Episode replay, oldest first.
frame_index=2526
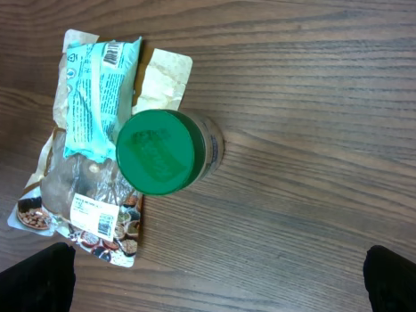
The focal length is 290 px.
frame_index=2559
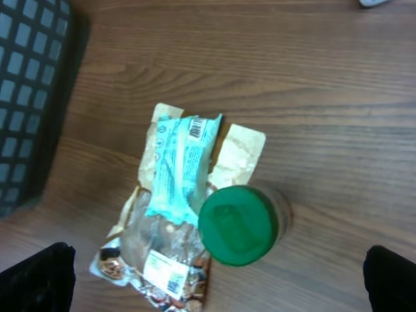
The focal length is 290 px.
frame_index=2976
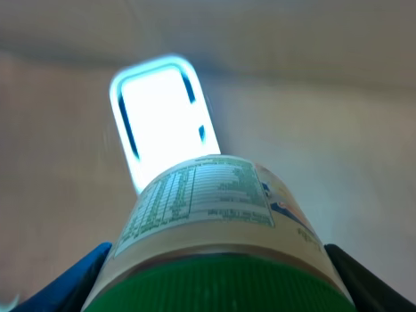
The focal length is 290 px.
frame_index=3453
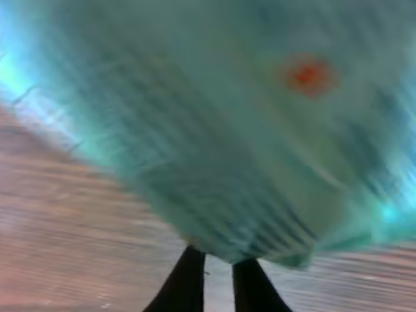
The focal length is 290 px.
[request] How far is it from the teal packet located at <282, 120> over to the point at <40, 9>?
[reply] 6.3 cm
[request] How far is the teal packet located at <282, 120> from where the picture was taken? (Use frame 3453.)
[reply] 7.0 cm
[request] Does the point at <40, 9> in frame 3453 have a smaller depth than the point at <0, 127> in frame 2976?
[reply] yes
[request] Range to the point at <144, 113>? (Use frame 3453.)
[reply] 7.8 cm
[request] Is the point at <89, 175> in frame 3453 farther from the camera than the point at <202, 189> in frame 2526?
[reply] no
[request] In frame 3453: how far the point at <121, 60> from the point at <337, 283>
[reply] 9.7 cm
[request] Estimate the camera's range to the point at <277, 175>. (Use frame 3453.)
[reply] 7.9 cm
